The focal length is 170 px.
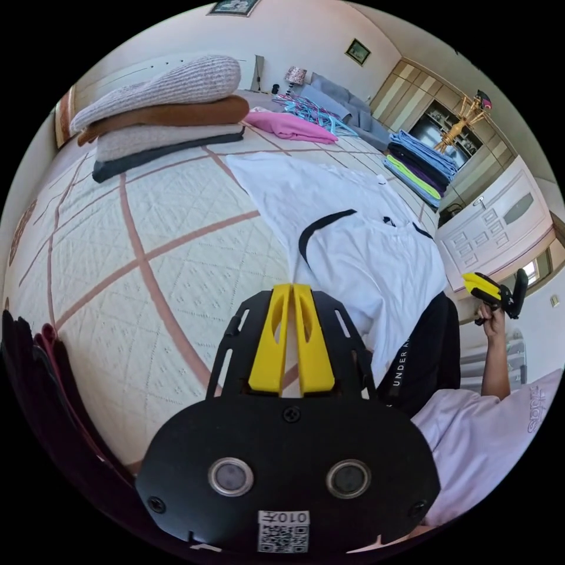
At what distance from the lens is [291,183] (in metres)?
0.273

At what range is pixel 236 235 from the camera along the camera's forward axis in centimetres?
19.4

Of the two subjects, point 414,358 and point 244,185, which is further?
point 414,358

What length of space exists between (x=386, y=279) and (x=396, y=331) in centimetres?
8.5

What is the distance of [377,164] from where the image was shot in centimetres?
57.1

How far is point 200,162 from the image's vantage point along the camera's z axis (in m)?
0.234

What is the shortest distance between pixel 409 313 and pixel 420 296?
0.077m

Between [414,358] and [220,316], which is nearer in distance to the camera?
[220,316]

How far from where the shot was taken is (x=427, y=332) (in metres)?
0.304

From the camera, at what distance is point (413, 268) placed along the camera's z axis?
0.931 ft

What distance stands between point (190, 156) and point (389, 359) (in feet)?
1.679

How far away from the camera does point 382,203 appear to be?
0.363m

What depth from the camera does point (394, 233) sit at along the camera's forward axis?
294 millimetres

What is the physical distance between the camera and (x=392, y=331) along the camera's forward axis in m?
0.217

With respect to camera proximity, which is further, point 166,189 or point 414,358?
point 414,358

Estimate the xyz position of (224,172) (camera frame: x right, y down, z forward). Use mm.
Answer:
(-105, -202, 238)

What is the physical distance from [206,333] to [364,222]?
0.297 meters

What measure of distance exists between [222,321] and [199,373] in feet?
0.175

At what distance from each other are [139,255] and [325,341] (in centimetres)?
21.6

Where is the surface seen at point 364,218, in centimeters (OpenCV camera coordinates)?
(14.8, -12.7, 26.5)

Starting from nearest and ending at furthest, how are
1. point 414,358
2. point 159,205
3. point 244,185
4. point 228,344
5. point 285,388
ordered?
point 228,344 < point 285,388 < point 159,205 < point 244,185 < point 414,358

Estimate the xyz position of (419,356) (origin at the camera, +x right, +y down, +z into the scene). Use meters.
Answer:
(0.305, 0.155, 0.274)

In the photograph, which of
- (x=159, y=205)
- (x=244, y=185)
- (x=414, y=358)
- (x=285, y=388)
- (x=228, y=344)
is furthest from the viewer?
(x=414, y=358)
